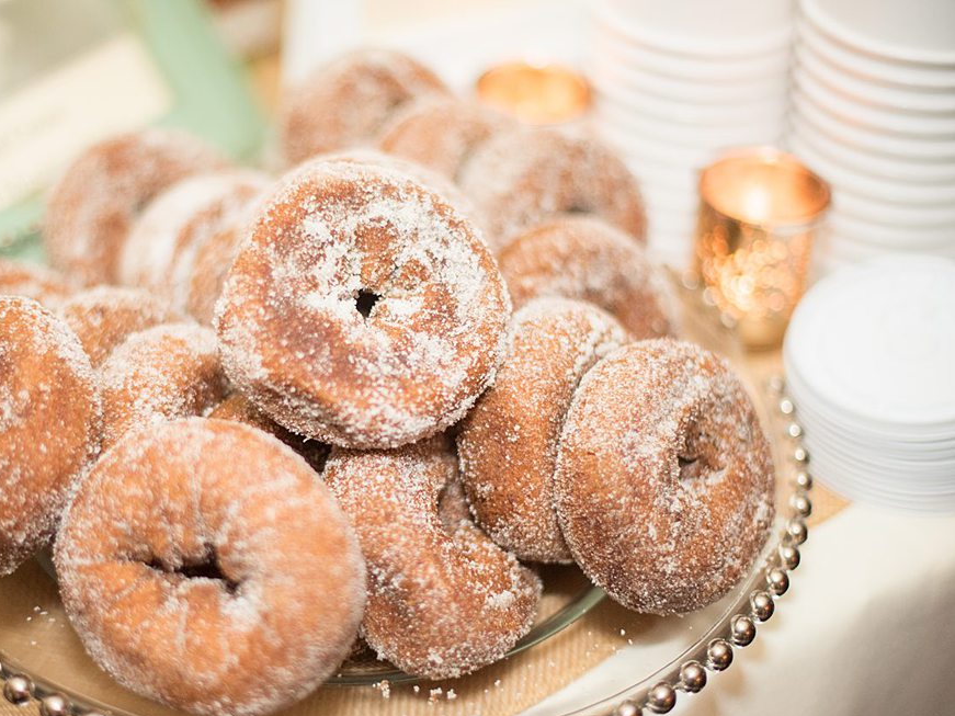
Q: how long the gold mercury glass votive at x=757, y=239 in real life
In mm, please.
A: 78 millimeters
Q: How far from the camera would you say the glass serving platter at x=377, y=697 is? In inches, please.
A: 17.8 inches
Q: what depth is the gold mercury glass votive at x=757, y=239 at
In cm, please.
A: 58.4 centimeters
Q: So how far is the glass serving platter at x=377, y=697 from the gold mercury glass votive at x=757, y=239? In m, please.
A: 0.248 meters
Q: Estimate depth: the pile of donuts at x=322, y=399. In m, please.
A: 0.441 meters
